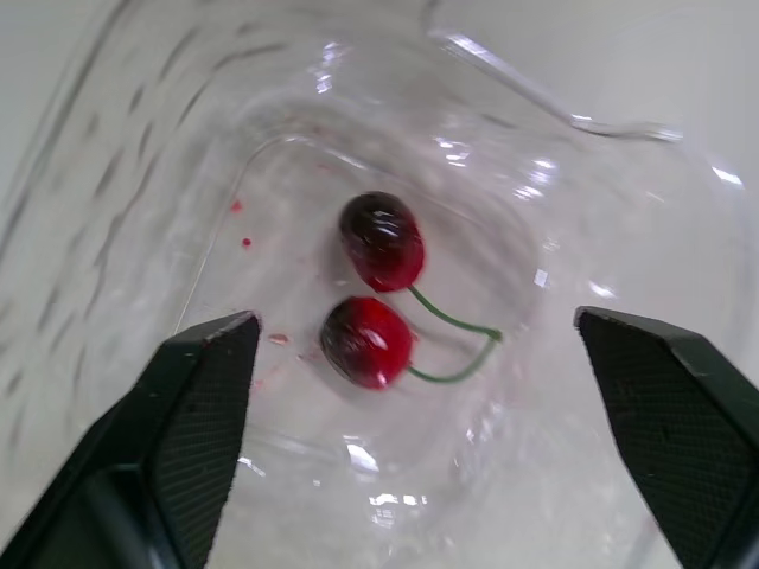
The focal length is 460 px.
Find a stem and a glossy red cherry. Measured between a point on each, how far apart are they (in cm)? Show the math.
Stem: pixel (491, 332), depth ≈ 16.7 cm
Glossy red cherry: pixel (383, 243), depth ≈ 13.7 cm
Gap across the image ≈ 4.9 cm
Depth gap = 16.7 − 13.7 = 3.0 cm
Distance = √(gap across the image² + depth gap²) = √(4.9² + 3.0²) = 5.7 cm
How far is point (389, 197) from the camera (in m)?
0.142
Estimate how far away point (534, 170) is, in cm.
16.4
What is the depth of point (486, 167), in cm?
16.0
